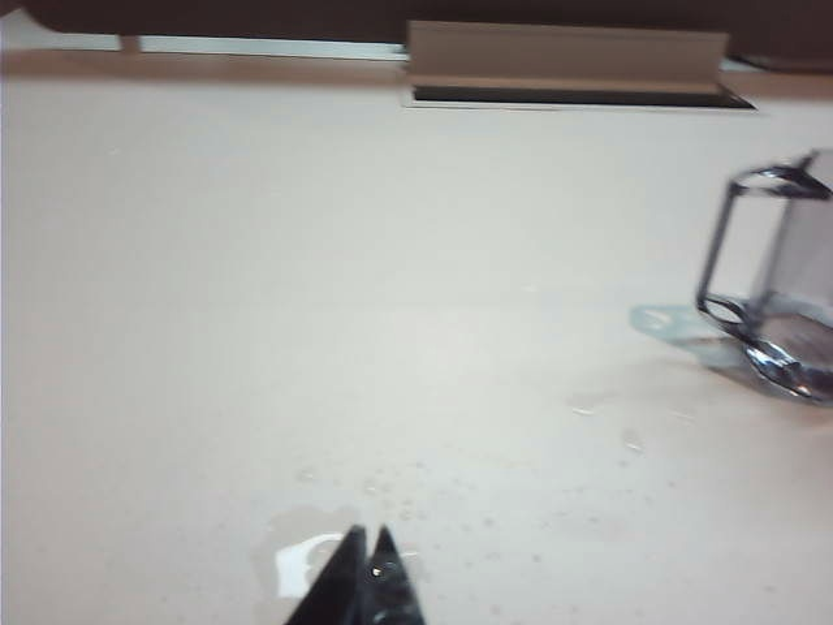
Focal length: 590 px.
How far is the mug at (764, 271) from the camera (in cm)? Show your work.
Physical size ≈ 10.7 cm
Opposite edges: (764, 167), (764, 378)
Size in pixels = 378 - 167 = 211 px
Depth = focal length * physical size / size in pixels = 590 * 10.7 / 211 = 29.9 cm
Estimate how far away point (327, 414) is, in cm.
27.1
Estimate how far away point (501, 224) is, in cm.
41.8
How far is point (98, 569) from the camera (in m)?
0.209
